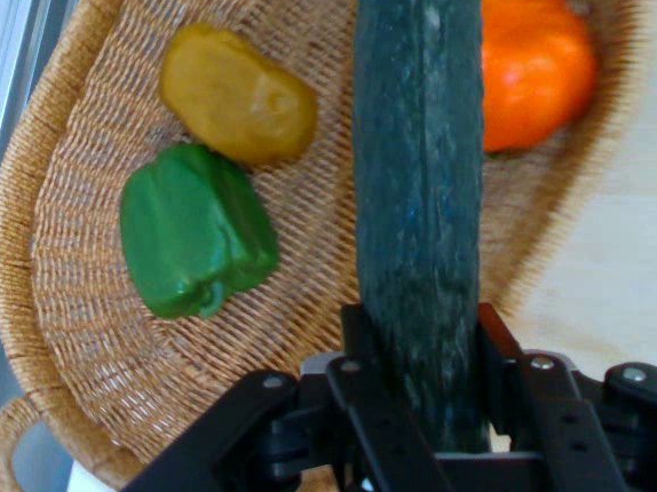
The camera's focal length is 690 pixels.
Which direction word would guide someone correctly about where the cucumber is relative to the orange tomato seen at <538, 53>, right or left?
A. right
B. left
B
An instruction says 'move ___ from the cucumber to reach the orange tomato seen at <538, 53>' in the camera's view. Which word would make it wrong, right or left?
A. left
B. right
A
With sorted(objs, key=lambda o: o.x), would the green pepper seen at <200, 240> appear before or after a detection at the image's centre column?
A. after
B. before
B
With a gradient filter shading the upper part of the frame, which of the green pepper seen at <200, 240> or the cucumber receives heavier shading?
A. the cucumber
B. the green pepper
A
